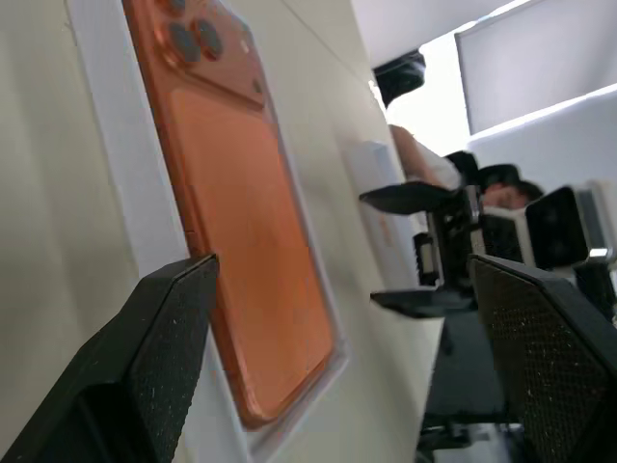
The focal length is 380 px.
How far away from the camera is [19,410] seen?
3.04 inches

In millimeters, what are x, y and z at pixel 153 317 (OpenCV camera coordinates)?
(-27, 14, 65)

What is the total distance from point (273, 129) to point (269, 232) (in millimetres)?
58

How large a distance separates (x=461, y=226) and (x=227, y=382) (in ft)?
0.572

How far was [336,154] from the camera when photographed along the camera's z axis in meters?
0.342

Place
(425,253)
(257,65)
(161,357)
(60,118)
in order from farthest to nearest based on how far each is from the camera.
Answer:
1. (425,253)
2. (257,65)
3. (60,118)
4. (161,357)

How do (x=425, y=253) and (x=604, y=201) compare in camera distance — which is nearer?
(x=604, y=201)

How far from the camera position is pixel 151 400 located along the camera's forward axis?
6.1 centimetres

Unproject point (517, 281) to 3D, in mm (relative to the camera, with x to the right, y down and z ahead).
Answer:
(44, 10, 79)

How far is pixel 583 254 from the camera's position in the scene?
188mm

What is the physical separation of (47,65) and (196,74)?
0.045 metres

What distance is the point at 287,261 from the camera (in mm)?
159

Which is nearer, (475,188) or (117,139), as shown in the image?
(117,139)

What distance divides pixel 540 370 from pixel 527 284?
0.054 feet

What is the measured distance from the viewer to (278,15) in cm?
30.5

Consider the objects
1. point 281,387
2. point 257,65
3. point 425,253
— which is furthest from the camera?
point 425,253

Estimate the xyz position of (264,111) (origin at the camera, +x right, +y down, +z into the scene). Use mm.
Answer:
(-20, -58, 178)

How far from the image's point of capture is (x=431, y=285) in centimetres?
25.2

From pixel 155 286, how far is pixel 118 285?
41 millimetres

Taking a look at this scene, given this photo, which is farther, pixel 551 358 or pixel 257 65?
pixel 257 65

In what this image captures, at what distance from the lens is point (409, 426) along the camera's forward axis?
30.5cm

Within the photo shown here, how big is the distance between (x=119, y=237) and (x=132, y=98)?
0.135 feet

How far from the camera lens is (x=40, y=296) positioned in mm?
87
